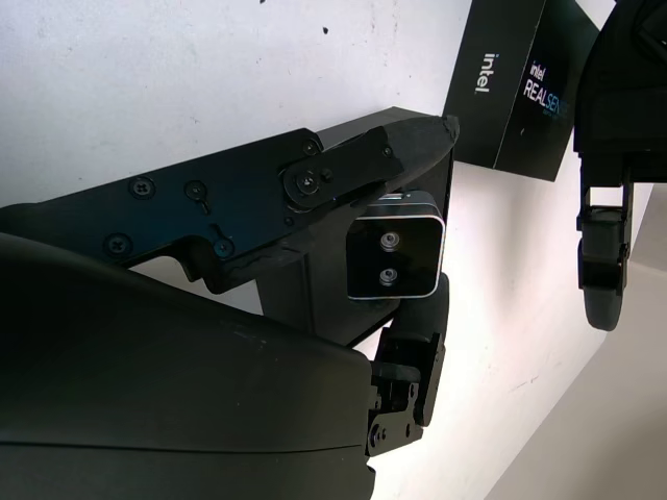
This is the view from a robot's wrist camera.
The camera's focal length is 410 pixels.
- Let me know how far beyond the surface at 96,69 the black lid located at 520,89 sits along the viewing direction. No need to be exact.
- 77 mm.
- Tell me the distance from the camera to the surface at 573,89. No need to be exact.
- 227 mm.
- Based on this photo, what's the distance between the surface at 372,310 and the black lid located at 520,89? No need to be exact.
- 127 mm.
